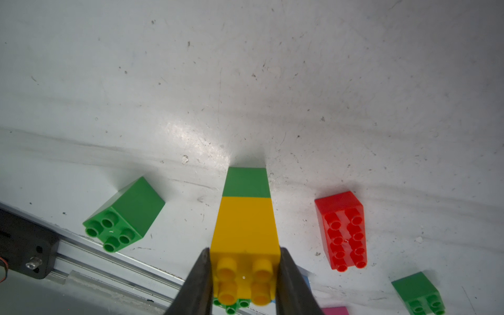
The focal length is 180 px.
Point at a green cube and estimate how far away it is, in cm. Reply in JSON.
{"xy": [121, 221], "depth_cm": 12.4}
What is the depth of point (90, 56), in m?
0.119
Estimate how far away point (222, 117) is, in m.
0.132
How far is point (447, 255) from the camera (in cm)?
17.8
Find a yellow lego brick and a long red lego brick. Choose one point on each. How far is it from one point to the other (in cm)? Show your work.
Yellow lego brick: at (245, 246), depth ≈ 8.9 cm
Long red lego brick: at (340, 209), depth ≈ 14.1 cm
Offset across the image ≈ 7.5 cm
Depth offset = 14.1 − 8.9 = 5.2 cm
Total distance = √(offset across the image² + depth offset²) = √(7.5² + 5.2²) = 9.1 cm
